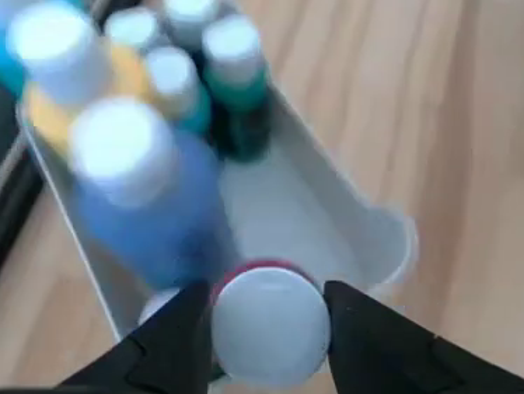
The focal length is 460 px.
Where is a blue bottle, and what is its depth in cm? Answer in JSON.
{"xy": [147, 195], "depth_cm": 13.4}
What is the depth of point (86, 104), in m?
0.154
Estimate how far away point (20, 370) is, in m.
0.272
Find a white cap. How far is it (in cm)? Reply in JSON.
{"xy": [53, 44], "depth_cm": 14.2}
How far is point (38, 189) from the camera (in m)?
0.315
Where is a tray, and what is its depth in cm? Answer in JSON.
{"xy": [303, 220], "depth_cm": 28.6}
